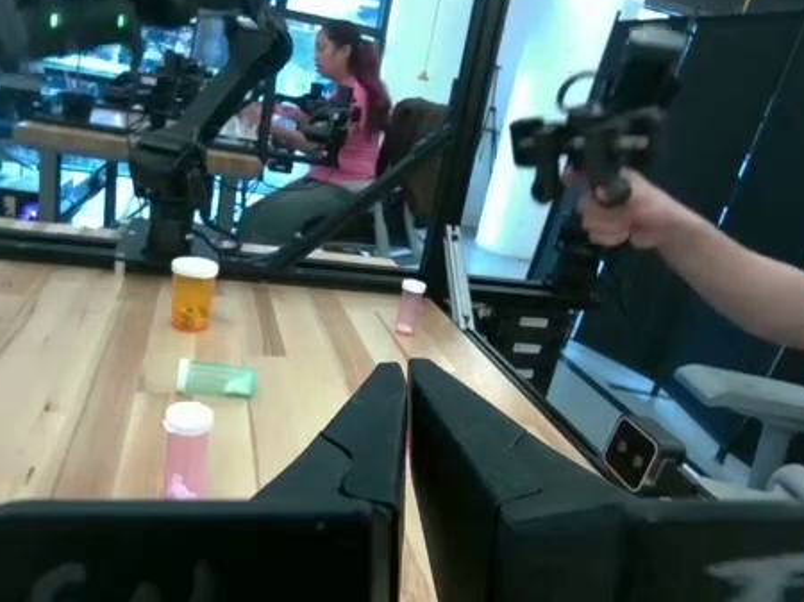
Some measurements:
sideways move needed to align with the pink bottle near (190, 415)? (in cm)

left 10.3 centimetres

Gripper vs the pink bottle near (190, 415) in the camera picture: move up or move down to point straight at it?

down

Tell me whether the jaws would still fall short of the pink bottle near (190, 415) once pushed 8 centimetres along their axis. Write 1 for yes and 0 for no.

1

